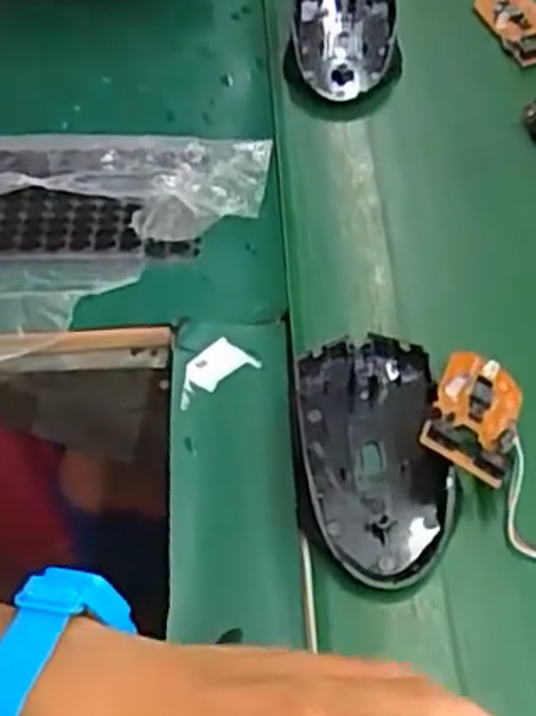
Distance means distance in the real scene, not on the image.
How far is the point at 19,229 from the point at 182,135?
0.102 meters

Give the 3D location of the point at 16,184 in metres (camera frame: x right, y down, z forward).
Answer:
(-0.125, -0.086, 0.479)

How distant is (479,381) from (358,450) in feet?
0.199

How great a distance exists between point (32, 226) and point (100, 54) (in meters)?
0.155

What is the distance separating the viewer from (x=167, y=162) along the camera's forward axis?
1.606 feet

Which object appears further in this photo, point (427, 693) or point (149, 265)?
point (149, 265)

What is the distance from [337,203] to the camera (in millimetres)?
493

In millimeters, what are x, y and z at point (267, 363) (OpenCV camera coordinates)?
(0, 2, 436)

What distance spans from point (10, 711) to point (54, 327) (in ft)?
0.623

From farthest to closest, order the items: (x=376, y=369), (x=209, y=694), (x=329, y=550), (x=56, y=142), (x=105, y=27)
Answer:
(x=105, y=27) > (x=56, y=142) > (x=376, y=369) > (x=329, y=550) > (x=209, y=694)

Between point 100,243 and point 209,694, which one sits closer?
point 209,694

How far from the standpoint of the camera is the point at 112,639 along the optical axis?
329 mm

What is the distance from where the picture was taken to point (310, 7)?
23.22 inches

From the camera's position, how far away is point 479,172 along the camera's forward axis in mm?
634

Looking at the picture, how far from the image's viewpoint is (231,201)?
1.544 feet

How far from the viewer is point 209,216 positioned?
0.470 m

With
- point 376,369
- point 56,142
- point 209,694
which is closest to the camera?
point 209,694

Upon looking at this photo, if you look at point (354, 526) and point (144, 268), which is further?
point (144, 268)

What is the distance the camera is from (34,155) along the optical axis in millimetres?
498

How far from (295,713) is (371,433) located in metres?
0.150

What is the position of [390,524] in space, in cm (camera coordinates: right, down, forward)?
(4.9, 6.7, 38.8)

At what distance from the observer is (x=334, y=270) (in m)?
0.462

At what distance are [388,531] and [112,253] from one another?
0.189 metres
